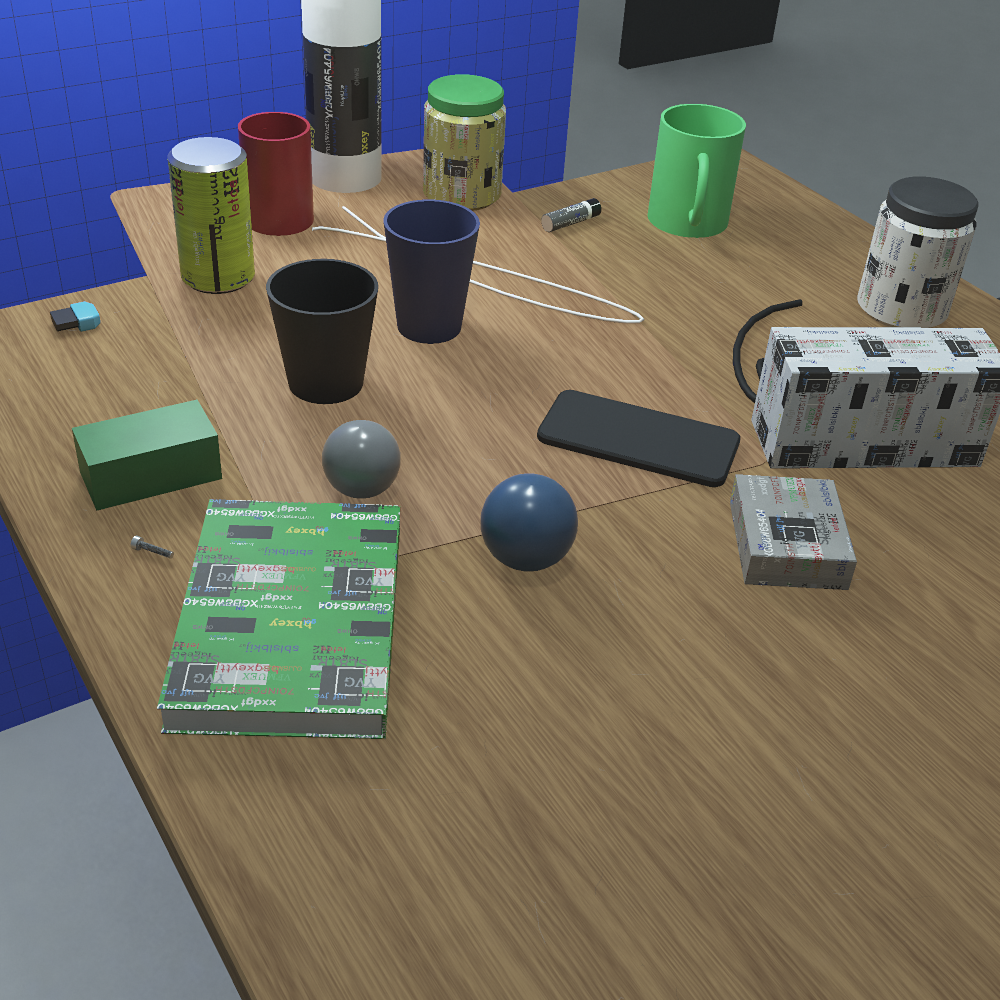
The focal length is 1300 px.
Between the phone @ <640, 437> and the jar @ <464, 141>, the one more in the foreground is the phone.
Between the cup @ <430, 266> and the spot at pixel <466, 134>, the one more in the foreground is the cup @ <430, 266>.
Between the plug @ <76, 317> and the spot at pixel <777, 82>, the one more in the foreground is the plug @ <76, 317>.
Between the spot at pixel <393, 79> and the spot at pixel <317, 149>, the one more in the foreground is the spot at pixel <317, 149>.
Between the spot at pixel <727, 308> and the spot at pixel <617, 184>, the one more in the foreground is the spot at pixel <727, 308>.
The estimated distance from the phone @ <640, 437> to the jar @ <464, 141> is 1.4 ft.
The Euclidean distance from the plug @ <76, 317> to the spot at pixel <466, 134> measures 1.4 ft.
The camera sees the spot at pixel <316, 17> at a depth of 4.0 ft.
